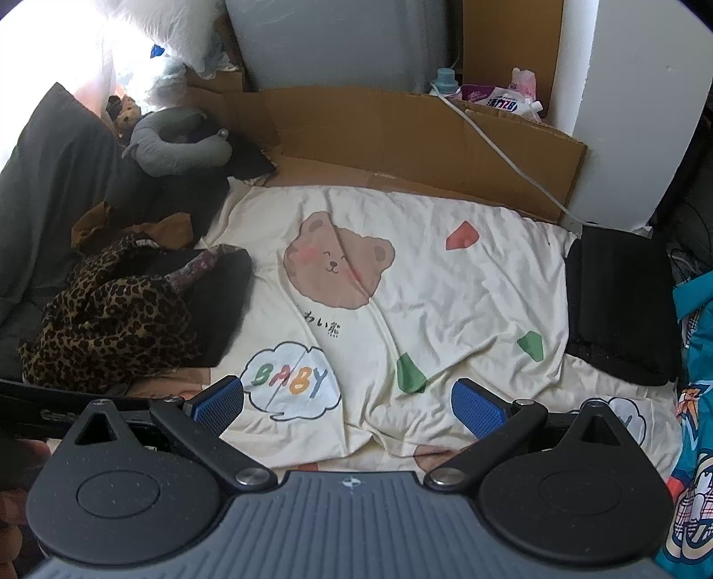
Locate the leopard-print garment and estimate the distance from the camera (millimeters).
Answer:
(112, 321), 450 millimeters

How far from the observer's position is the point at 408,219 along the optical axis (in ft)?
2.078

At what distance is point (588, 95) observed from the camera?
34.8 centimetres

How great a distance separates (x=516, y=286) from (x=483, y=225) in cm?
14.4

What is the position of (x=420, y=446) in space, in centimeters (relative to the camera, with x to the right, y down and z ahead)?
(9.3, 20.0, 41.3)

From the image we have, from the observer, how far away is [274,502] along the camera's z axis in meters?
0.049

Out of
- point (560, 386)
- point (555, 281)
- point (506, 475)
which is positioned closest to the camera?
point (506, 475)

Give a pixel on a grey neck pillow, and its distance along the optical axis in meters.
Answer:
(178,147), 0.644 meters

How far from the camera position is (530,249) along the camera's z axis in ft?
1.778

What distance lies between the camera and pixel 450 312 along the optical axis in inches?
20.45

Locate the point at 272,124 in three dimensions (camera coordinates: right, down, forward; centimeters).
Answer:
(-21.2, -46.3, 77.6)

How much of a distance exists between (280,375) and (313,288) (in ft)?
0.539

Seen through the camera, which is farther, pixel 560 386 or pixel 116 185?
pixel 116 185

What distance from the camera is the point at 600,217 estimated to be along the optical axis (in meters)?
0.517

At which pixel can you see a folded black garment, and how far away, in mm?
(620, 307), 425 mm

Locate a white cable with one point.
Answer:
(509, 160)

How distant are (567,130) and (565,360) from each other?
0.413 meters

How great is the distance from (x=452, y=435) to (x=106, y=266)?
2.116ft

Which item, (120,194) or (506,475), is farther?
(120,194)

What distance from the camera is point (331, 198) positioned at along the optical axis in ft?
2.273

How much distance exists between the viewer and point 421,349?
1.620ft
